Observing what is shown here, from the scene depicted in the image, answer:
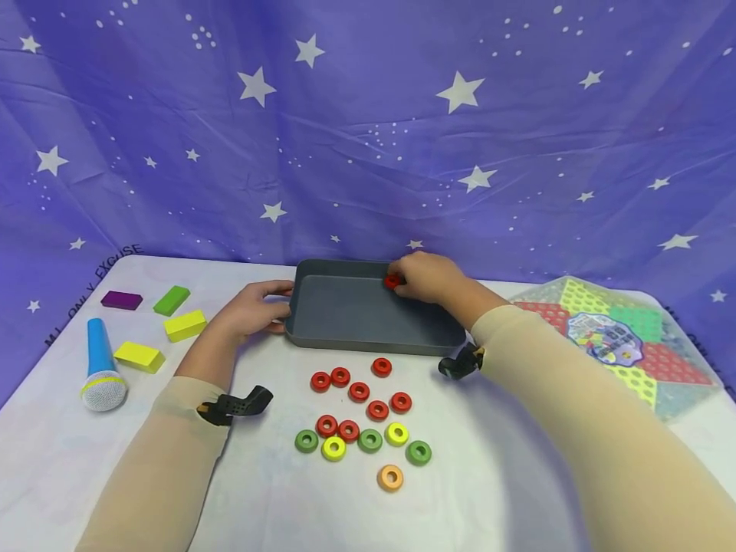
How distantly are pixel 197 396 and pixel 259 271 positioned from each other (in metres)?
0.32

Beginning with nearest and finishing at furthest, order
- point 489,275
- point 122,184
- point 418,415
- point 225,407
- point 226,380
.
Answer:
point 225,407, point 226,380, point 418,415, point 122,184, point 489,275

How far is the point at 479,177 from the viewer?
503 mm

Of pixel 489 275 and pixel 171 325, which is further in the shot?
pixel 489 275

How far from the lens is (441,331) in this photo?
57.9 centimetres

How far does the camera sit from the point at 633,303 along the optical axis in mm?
659

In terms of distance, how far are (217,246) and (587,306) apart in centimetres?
66.4

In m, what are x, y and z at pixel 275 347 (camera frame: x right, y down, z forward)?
(-0.143, 0.122, 0.526)

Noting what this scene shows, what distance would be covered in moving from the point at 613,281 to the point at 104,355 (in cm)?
85.4

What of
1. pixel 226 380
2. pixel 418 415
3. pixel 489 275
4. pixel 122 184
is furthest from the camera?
pixel 489 275

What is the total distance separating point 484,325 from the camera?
432 millimetres

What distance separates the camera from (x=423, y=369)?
53.4 cm

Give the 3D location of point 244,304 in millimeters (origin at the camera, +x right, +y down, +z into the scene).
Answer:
(-169, 44, 462)

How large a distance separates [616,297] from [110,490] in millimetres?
781

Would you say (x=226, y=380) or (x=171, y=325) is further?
(x=171, y=325)

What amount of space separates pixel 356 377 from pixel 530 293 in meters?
0.35

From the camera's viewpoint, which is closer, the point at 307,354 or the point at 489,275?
the point at 307,354

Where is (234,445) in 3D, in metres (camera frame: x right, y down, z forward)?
(-0.166, 0.235, 0.419)

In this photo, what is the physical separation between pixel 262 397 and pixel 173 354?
193 mm

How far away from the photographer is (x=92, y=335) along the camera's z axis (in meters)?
0.49

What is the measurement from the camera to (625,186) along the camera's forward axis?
0.52 metres

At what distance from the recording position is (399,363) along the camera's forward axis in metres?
0.54

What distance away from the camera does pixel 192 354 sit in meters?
0.41
